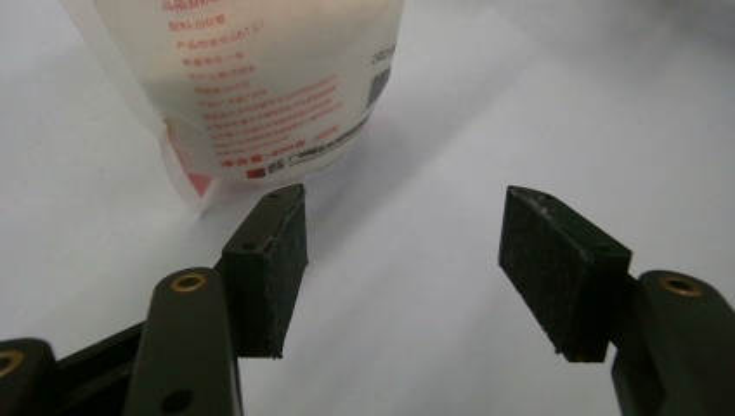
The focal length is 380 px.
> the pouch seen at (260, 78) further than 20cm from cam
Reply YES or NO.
NO
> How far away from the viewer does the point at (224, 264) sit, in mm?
73mm
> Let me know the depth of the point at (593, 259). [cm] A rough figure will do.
7cm
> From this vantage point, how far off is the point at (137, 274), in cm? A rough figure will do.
17cm
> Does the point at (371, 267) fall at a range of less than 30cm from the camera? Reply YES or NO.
YES
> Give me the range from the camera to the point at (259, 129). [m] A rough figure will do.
0.14m
